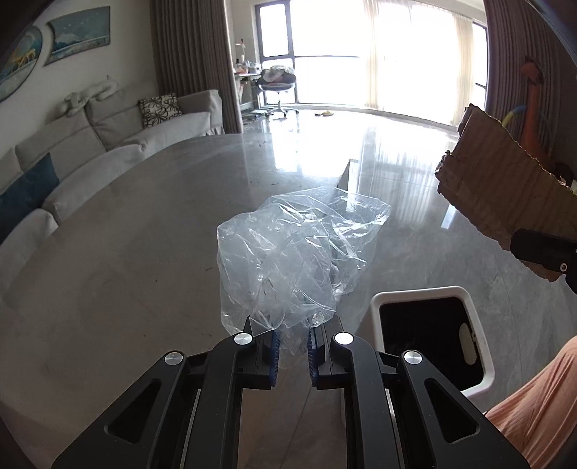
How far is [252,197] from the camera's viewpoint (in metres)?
0.337

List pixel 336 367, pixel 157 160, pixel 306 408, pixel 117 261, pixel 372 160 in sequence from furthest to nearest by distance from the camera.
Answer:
pixel 372 160 > pixel 157 160 > pixel 117 261 > pixel 306 408 > pixel 336 367

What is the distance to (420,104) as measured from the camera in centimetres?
255.0

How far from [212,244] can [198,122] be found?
169.0 centimetres

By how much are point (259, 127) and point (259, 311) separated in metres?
2.715

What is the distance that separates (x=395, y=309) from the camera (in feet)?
1.049

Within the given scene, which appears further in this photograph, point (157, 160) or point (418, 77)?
point (418, 77)

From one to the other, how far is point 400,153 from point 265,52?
3014 mm

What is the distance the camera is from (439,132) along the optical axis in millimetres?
2373

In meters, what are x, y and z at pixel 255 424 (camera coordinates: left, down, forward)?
(0.024, 0.136, 0.118)

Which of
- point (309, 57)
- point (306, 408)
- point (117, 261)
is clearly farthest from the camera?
point (309, 57)

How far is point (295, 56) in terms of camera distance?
9.229ft

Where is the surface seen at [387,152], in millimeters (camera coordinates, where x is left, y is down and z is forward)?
(-808, -680, 1628)

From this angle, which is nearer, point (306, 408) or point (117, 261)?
point (306, 408)

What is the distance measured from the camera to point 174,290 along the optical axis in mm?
208

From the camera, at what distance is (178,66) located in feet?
5.349

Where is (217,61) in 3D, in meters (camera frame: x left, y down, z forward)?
(0.662, -1.624, 1.569)

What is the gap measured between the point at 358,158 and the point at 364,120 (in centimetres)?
155.0

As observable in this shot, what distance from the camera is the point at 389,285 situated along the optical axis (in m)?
0.665

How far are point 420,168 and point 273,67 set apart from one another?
2575 mm

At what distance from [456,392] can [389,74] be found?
370.7 centimetres

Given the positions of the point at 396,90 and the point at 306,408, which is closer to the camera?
the point at 306,408

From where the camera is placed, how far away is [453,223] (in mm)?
879
